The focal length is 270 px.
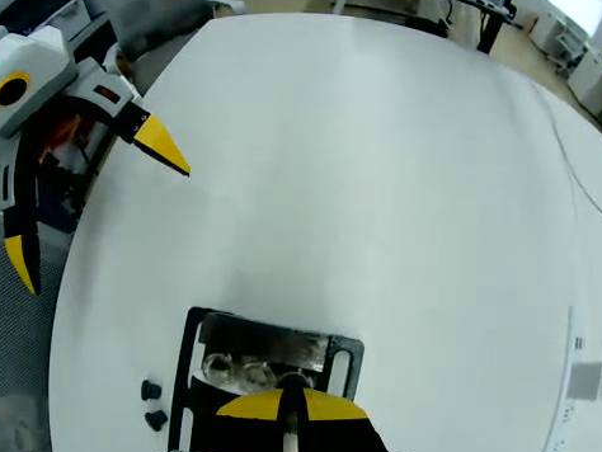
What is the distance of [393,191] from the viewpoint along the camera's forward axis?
0.748ft

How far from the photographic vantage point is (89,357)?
17.6cm

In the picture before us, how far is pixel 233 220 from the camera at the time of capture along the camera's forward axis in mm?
222

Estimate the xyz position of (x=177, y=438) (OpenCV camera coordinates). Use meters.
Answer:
(-0.099, 0.167, 0.148)

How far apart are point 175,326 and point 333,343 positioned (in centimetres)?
12.5

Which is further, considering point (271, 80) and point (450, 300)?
point (271, 80)

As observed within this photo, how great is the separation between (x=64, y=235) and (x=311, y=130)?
0.30 metres

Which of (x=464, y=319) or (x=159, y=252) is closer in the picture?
(x=464, y=319)

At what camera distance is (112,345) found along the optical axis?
0.18m

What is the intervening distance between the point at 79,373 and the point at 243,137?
29.5cm

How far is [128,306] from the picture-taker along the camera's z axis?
195mm

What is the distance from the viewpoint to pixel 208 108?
0.28 m

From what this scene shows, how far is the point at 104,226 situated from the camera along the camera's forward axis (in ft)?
0.74

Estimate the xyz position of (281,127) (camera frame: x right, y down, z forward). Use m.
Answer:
(-0.019, -0.100, 0.260)

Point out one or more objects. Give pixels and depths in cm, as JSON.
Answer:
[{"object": "vise", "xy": [207, 349], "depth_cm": 14.2}]

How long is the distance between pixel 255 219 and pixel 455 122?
0.827 ft

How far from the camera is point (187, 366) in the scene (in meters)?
0.17

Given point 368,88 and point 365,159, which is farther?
point 368,88
